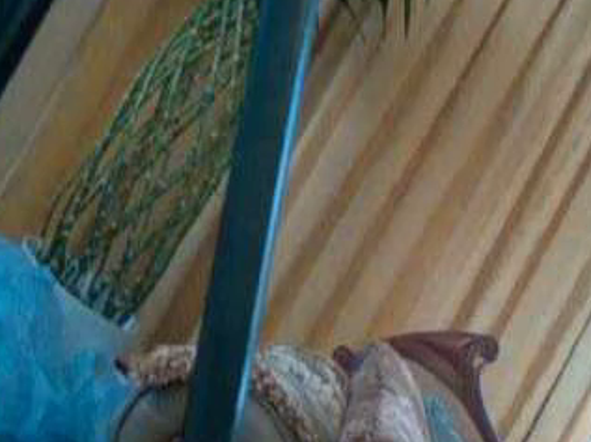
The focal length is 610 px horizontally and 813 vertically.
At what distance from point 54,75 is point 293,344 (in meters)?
1.107

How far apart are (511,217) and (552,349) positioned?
1.301ft

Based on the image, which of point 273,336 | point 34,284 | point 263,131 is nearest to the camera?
point 263,131

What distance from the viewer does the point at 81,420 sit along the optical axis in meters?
1.364

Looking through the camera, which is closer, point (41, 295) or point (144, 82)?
point (41, 295)

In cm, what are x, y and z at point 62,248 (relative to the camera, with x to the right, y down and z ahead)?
(-59.3, 6.0, 170.7)

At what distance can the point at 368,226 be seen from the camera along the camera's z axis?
224.1 cm

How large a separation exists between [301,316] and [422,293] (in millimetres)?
439

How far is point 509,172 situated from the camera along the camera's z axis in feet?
7.236

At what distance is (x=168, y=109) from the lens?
1858 mm

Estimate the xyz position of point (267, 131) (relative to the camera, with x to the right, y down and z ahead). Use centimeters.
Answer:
(-1.3, -3.5, 33.2)

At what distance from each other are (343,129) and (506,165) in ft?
2.033

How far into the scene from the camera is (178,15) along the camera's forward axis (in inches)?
96.81

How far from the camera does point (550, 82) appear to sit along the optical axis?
2234 millimetres

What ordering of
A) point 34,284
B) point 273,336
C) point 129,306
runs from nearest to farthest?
point 34,284 < point 129,306 < point 273,336

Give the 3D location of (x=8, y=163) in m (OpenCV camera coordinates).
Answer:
(-0.962, -0.139, 2.296)

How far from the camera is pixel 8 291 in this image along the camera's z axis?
135.2 centimetres

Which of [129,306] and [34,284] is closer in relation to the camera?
[34,284]

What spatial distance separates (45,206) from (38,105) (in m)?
0.266

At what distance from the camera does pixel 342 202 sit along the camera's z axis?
7.460ft

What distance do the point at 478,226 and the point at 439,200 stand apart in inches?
6.41

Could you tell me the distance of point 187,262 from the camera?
2.232 metres

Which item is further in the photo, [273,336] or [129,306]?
[273,336]
